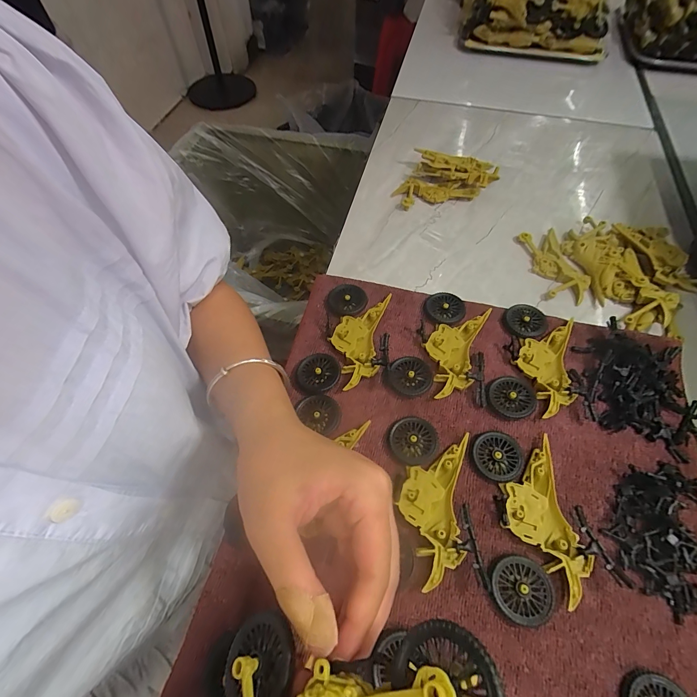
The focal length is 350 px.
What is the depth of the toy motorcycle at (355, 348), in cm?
31.7
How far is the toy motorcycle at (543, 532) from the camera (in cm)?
24.4
